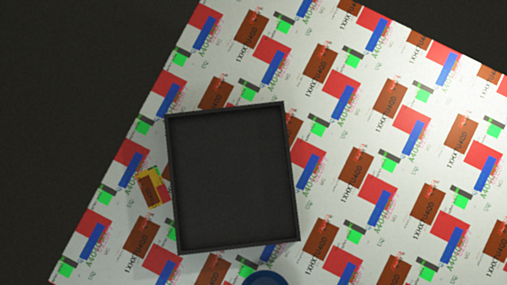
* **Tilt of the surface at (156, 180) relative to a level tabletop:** 0 deg
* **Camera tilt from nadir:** 6 deg
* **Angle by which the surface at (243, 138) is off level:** 0 deg
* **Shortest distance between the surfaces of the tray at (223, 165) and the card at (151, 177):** 0.8 cm
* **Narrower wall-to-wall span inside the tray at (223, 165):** 24.6 cm
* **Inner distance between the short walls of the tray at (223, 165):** 28.7 cm
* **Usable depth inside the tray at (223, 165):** 3.5 cm
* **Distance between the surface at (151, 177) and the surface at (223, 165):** 16.3 cm
